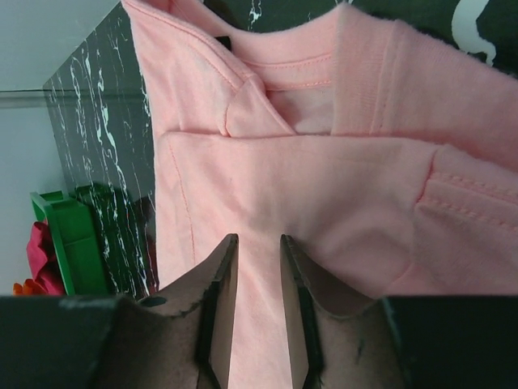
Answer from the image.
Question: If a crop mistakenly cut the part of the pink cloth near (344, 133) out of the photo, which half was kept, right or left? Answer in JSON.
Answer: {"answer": "left"}

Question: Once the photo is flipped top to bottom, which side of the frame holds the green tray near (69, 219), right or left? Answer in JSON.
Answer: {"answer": "left"}

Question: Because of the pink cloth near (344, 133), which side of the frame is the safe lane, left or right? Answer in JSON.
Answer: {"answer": "left"}

